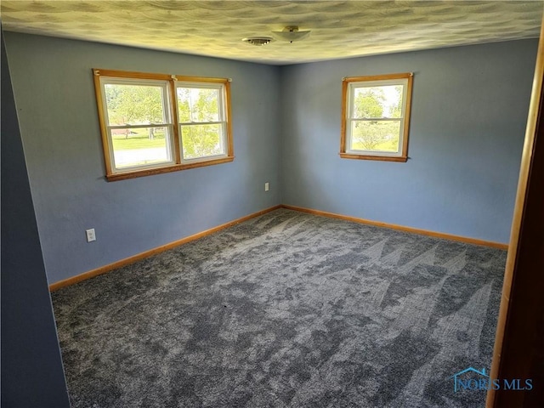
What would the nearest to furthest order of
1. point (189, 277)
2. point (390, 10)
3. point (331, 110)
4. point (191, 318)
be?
point (390, 10) → point (191, 318) → point (189, 277) → point (331, 110)

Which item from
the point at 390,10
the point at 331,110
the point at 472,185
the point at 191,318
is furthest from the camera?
the point at 331,110

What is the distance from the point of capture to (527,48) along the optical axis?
3488 mm

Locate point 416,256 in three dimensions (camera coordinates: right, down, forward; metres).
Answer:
(1.63, 0.59, 3.87)

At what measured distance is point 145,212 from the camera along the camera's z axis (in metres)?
3.89

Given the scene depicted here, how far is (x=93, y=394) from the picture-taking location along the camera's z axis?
2.02 m

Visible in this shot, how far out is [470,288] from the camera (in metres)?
3.14

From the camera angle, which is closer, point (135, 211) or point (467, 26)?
point (467, 26)

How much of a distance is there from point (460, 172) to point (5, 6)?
444 centimetres

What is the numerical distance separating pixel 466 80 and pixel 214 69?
301cm

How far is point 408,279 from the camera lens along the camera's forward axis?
11.0 feet

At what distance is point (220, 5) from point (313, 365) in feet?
7.54

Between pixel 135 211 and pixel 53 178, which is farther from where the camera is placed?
pixel 135 211

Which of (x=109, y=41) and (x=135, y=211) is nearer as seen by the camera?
(x=109, y=41)

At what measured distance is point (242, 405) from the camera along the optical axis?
1.92 metres

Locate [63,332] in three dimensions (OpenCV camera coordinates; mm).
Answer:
(-1588, 980, 2602)

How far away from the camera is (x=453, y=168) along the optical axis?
417cm

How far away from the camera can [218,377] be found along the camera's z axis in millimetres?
2127

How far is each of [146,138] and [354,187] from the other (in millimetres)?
2905

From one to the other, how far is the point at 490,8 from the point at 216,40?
2.17 metres

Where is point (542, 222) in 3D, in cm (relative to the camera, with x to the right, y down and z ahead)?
(50, 3, 63)

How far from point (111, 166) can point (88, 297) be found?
1.31 m

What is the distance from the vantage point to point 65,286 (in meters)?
3.29
